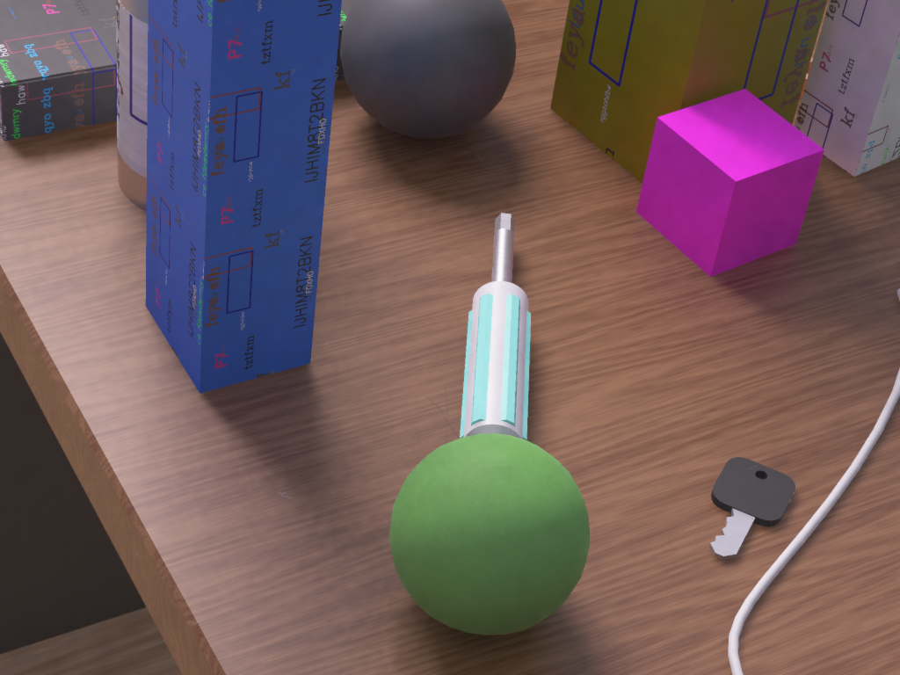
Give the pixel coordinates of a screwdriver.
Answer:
(497,348)

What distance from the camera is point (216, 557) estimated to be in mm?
544

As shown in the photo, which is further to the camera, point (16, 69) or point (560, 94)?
point (560, 94)

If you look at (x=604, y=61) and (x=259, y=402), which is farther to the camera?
(x=604, y=61)

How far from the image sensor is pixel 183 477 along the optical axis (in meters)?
0.567

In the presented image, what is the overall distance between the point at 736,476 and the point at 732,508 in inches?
0.55

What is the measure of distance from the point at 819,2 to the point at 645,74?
7.1 cm

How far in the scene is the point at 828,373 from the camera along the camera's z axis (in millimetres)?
639

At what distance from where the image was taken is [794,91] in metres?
0.718

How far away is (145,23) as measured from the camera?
2.011ft

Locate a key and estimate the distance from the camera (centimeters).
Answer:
(748, 502), 58.3 centimeters

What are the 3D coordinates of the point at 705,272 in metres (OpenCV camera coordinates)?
(0.093, -0.024, 0.674)

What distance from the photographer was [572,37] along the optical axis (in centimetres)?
71.5

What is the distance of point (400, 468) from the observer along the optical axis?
1.906ft

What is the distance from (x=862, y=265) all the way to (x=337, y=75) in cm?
21.9

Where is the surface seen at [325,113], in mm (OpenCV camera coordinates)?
(-37, -66, 545)

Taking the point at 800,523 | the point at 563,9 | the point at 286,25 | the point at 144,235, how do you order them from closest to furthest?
the point at 286,25
the point at 800,523
the point at 144,235
the point at 563,9

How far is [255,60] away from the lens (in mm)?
520

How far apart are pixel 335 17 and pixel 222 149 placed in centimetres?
5.0
